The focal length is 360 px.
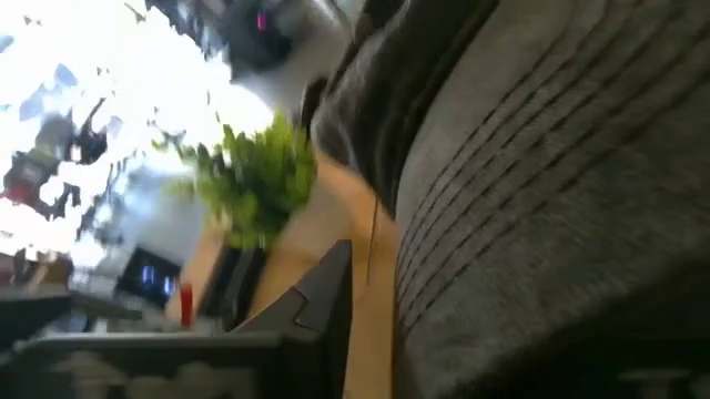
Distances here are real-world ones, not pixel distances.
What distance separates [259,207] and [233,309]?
157 mm

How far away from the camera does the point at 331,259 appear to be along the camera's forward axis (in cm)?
8.8

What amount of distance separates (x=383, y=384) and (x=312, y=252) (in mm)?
148

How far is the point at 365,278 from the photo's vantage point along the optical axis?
0.314m

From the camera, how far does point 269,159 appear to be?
11.12 inches

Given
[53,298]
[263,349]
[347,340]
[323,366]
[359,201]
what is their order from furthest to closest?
[359,201]
[53,298]
[347,340]
[323,366]
[263,349]

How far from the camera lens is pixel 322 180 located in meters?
0.432

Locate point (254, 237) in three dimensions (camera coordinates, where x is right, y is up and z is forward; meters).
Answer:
(-0.080, -0.030, 0.290)

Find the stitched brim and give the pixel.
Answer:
(444, 278)

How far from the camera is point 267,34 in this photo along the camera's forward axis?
3413 millimetres

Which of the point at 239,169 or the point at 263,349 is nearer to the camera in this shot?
the point at 263,349

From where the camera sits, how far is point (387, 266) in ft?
1.004

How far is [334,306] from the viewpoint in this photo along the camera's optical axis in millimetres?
65

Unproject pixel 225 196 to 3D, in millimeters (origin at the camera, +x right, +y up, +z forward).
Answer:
(-101, 3, 283)

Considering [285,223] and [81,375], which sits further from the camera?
[285,223]

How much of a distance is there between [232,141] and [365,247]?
0.148m

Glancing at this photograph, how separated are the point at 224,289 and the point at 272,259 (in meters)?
0.066

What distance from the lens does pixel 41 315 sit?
0.491ft
